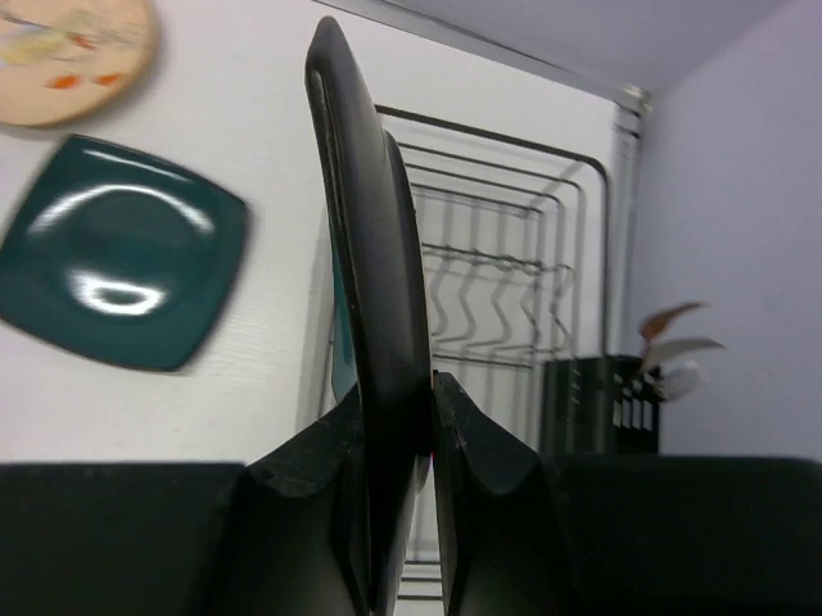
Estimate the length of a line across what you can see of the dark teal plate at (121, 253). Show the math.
Real size ~ 18.7 cm
Edges: (80, 353), (160, 160)
Size in pixels = sqrt((160 - 80)**2 + (353 - 160)**2) = 209 px
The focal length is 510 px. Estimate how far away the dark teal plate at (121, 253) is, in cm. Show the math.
Distance from the camera = focal length * real size / size in pixels = 510 * 18.7 / 209 = 45.6 cm
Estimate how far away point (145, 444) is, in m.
0.441
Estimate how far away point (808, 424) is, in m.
0.405
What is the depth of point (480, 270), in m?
0.537
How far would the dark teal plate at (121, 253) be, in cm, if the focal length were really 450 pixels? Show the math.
Distance from the camera = focal length * real size / size in pixels = 450 * 18.7 / 209 = 40.3 cm
